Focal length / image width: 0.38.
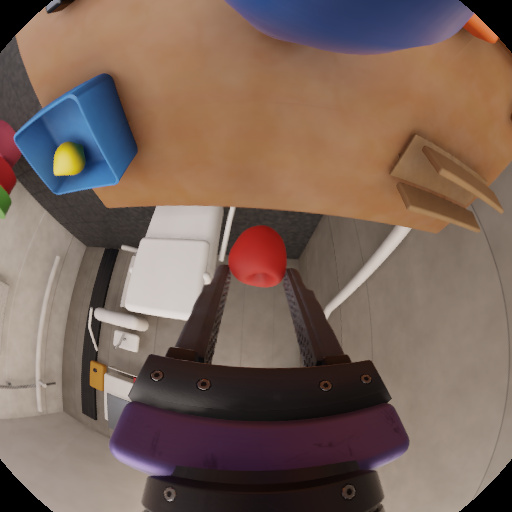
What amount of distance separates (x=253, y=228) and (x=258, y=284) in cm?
4.8

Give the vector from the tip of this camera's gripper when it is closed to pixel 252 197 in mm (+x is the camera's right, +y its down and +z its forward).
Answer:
(-6, -89, 68)

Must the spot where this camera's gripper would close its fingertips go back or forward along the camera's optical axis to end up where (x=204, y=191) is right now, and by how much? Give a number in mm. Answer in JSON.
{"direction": "forward", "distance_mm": 60}

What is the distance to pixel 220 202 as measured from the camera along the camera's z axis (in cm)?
24.6

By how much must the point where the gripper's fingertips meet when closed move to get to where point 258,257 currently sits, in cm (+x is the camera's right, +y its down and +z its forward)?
(0.1, -1.6, -2.4)

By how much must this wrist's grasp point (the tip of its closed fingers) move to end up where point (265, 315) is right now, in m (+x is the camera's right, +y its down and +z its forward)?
(0.094, 0.580, 1.746)

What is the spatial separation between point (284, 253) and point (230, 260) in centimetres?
4.4

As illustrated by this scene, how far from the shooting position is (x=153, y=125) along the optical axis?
139 millimetres

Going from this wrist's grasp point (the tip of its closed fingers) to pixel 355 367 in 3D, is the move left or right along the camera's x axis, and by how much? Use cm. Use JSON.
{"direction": "right", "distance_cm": 3.3}

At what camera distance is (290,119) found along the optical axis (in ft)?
0.46

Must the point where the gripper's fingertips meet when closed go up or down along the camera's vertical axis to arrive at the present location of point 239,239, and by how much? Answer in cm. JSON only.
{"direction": "up", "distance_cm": 3.0}

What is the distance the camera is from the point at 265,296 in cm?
199.8

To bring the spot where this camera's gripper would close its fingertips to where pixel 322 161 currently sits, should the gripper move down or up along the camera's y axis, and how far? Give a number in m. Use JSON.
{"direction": "up", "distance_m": 0.113}

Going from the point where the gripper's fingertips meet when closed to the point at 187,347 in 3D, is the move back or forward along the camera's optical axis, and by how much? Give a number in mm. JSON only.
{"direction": "back", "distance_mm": 94}

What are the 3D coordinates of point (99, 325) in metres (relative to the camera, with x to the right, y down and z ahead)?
(-1.817, 0.807, 1.679)

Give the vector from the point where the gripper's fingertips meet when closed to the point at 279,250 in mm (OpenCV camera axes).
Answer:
(17, -21, -15)

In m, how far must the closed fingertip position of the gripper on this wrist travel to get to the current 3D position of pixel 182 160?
0.14

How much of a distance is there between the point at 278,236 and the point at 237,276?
0.05 m

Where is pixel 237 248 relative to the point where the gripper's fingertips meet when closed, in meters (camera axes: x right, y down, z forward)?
(-0.015, -0.022, -0.017)

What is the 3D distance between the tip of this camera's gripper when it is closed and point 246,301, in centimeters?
185.6
